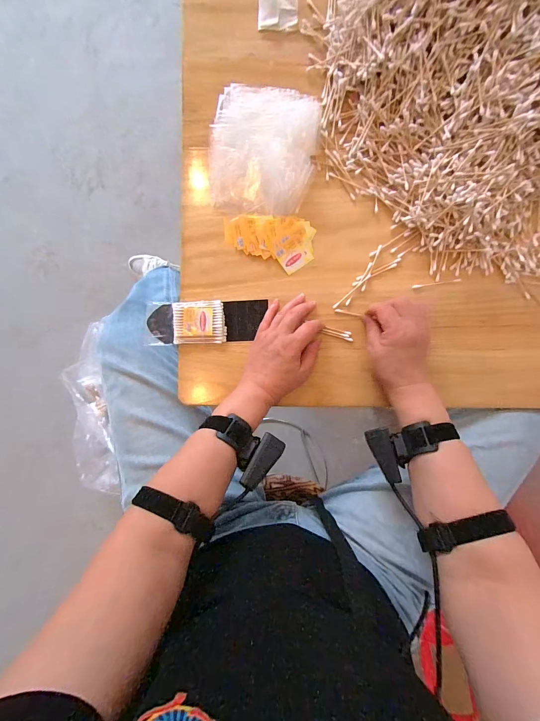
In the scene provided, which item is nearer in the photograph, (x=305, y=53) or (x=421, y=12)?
(x=421, y=12)

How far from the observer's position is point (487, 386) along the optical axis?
465 millimetres

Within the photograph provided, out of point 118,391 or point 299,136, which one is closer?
point 299,136

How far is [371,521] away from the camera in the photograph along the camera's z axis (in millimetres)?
438

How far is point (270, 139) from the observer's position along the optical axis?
16.91 inches

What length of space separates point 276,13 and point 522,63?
1.137ft

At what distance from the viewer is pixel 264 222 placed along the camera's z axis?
0.450 m

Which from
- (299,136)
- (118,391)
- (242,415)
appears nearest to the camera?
(242,415)

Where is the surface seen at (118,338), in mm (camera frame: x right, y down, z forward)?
(-263, -38, 525)

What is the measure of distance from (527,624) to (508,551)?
0.060 metres

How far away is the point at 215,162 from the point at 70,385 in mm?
749

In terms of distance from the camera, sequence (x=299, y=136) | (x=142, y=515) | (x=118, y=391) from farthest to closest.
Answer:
(x=118, y=391) > (x=299, y=136) > (x=142, y=515)

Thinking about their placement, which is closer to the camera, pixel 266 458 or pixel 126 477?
pixel 266 458

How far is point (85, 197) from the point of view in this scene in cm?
100.2

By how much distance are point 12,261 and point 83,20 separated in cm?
81.2

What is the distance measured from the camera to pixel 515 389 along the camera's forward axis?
0.459 meters

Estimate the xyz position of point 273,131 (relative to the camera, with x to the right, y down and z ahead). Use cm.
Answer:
(0.5, -32.2, 42.8)

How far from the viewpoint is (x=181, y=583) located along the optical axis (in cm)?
28.9

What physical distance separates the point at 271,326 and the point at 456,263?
291 mm

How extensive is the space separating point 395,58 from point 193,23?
0.301 meters

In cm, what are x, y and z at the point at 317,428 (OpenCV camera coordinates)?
(15.3, 21.9, 98.0)

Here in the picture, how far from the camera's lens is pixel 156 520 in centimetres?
29.7

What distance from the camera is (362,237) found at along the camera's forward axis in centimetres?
46.2
